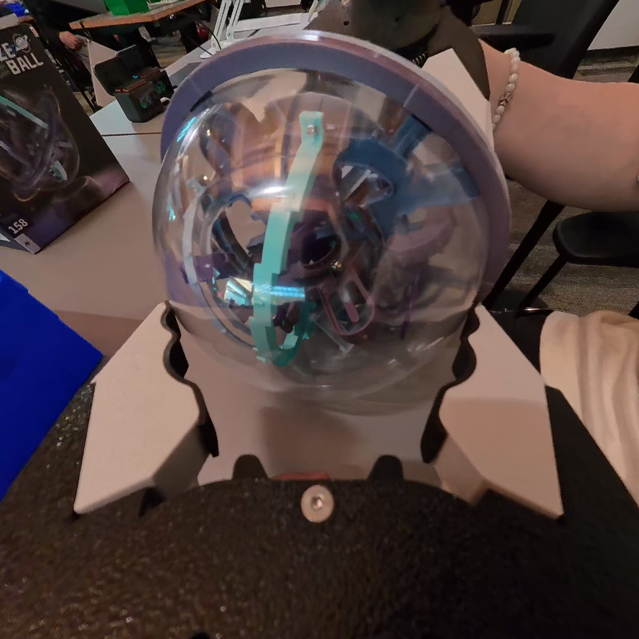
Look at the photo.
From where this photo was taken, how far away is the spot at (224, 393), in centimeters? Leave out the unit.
19.9
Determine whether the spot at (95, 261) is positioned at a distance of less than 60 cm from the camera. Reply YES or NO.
YES
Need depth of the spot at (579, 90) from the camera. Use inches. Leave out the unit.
8.4
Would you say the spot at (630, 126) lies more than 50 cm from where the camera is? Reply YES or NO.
NO
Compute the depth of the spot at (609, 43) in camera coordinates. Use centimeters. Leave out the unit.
254.8
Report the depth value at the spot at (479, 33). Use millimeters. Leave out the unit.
543
